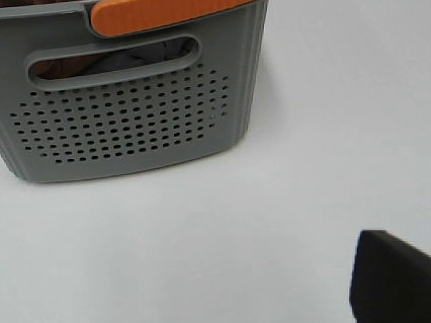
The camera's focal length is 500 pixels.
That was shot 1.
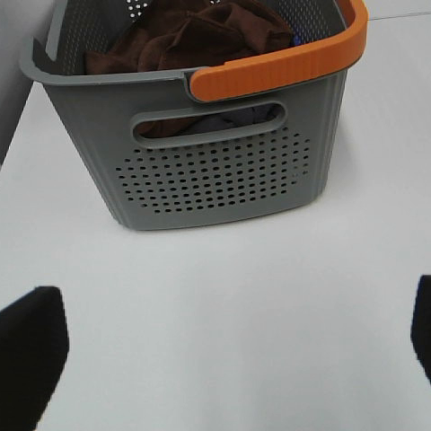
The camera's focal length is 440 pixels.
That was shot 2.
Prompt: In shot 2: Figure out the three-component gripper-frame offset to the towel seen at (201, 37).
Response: Left: 31mm, up: 62mm, forward: 405mm

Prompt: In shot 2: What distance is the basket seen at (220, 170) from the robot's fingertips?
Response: ~270mm

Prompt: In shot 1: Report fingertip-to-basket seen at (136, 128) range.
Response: ~284mm

